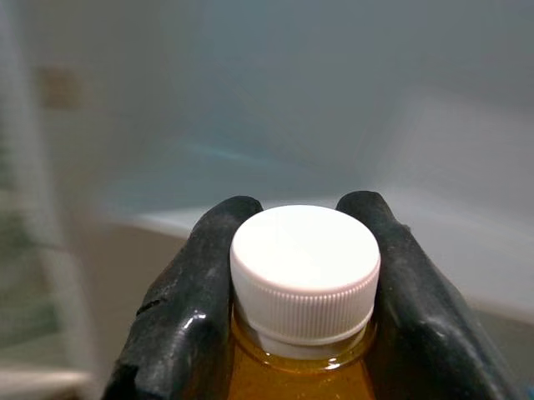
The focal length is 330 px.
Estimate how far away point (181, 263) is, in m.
0.064
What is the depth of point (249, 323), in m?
0.061
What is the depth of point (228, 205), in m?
0.082
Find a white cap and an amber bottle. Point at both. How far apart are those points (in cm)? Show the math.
White cap: pixel (304, 271), depth ≈ 5.8 cm
Amber bottle: pixel (299, 375), depth ≈ 6.0 cm
Gap across the image ≈ 2.0 cm
Depth gap = 6.0 − 5.8 = 0.2 cm
Distance = √(gap across the image² + depth gap²) = √(2.0² + 0.2²) = 2.0 cm
